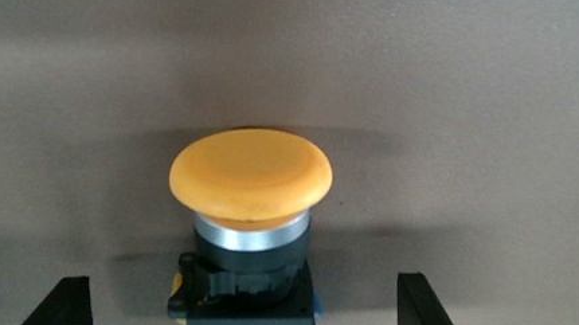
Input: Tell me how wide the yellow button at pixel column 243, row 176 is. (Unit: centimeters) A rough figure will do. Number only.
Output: 4
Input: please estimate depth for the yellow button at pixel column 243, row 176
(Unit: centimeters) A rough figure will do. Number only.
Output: 12
